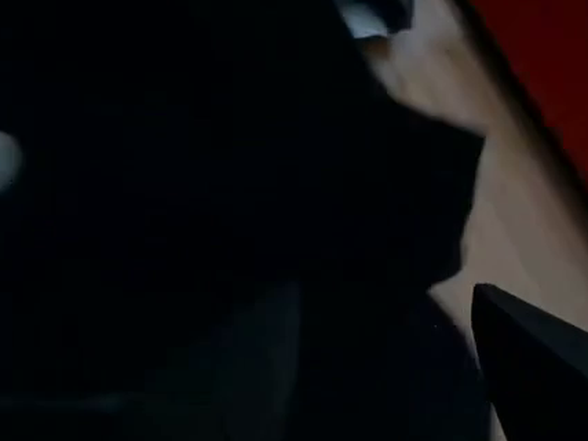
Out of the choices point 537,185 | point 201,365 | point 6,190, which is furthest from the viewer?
point 537,185

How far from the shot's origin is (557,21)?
1.259ft

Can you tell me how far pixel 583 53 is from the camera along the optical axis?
0.366 metres

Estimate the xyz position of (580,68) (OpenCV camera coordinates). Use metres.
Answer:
(0.257, -0.137, 0.371)

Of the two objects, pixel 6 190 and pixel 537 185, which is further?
pixel 537 185

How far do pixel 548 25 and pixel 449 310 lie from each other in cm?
29.0

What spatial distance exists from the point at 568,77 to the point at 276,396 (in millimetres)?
427

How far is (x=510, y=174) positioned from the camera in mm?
415

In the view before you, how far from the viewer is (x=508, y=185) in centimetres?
40.7

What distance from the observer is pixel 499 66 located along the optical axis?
0.498 metres

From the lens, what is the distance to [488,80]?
477mm

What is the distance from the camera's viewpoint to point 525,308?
84 millimetres

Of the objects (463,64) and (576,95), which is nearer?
(576,95)

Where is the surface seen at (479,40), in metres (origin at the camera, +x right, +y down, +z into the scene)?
(0.222, -0.215, 0.510)

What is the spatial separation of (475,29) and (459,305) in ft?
1.206

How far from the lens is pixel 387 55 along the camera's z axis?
43.7 cm

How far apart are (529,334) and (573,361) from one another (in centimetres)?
1.1

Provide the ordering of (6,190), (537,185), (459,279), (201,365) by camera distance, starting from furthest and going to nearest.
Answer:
1. (537,185)
2. (459,279)
3. (6,190)
4. (201,365)

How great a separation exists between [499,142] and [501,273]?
151 mm

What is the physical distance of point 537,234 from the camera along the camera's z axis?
1.274ft

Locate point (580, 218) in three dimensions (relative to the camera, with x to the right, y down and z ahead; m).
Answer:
(0.290, -0.002, 0.420)

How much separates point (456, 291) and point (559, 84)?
0.229 metres

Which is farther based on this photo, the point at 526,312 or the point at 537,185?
the point at 537,185
